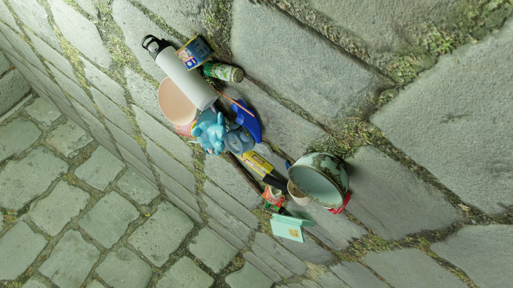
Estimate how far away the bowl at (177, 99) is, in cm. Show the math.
Edge pixels: (159, 85), (192, 121)
Physical span ≈ 14.8 cm
Span in the image = √((192 - 159)² + (121 - 85)²) = 49 px
Focal length ≈ 370 px
Distance from the camera = focal length · physical span / span in the image = 370 · 14.8 / 49 = 111.8 cm
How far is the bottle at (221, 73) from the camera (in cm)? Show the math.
Edge pixels: (203, 66), (243, 77)
Physical span ≈ 10.4 cm
Span in the image = √((243 - 203)² + (77 - 66)²) = 41 px
Distance from the camera = focal length · physical span / span in the image = 370 · 10.4 / 41 = 93.9 cm
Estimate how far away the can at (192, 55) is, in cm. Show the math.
Edge pixels: (182, 62), (206, 43)
Physical span ≈ 7.6 cm
Span in the image = √((206 - 182)² + (62 - 43)²) = 31 px
Distance from the camera = focal length · physical span / span in the image = 370 · 7.6 / 31 = 90.7 cm
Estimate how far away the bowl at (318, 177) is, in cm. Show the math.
Edge pixels: (288, 177), (348, 177)
Physical span ≈ 15.1 cm
Span in the image = 348 - 288 = 60 px
Distance from the camera = focal length · physical span / span in the image = 370 · 15.1 / 60 = 93.1 cm
